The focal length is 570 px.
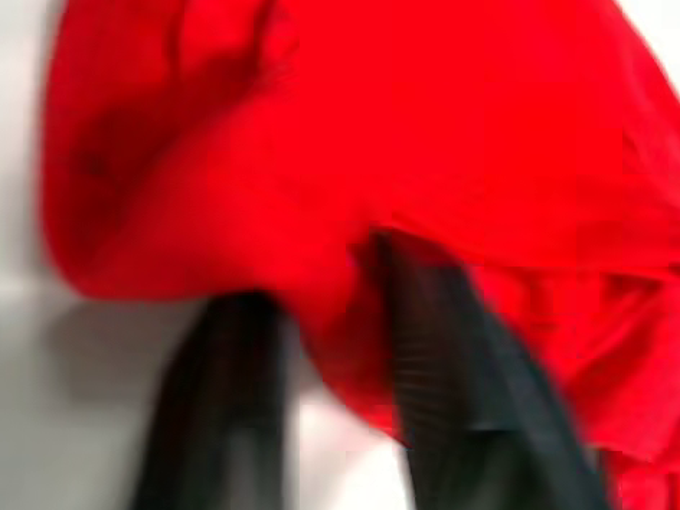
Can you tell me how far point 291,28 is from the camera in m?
0.091

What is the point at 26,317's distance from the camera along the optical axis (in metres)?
0.071

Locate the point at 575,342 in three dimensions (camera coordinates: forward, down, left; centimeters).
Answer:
(13.3, 2.0, -5.4)

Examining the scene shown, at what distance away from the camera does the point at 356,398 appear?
0.091 m

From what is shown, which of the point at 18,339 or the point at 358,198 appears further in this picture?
the point at 358,198

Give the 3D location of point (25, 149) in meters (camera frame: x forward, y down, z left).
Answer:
(0.074, -0.015, 0.043)

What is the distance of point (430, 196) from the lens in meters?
0.110

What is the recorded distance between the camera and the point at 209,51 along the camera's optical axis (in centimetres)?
8.4

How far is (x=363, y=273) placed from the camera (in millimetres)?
84

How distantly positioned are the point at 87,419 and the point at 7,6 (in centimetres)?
6.0

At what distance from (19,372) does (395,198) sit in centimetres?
6.7

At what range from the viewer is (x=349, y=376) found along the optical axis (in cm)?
8.8

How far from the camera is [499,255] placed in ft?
0.399

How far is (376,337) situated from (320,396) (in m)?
0.016

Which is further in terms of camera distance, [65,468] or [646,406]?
[646,406]

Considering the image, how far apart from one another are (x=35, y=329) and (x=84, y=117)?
0.104 feet

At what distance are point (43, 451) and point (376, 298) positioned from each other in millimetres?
49

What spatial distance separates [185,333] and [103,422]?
18 mm

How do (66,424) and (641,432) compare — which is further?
(641,432)

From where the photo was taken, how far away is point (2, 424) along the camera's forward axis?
2.68 inches

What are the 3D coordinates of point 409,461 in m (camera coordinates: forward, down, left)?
(0.076, 0.027, -0.009)
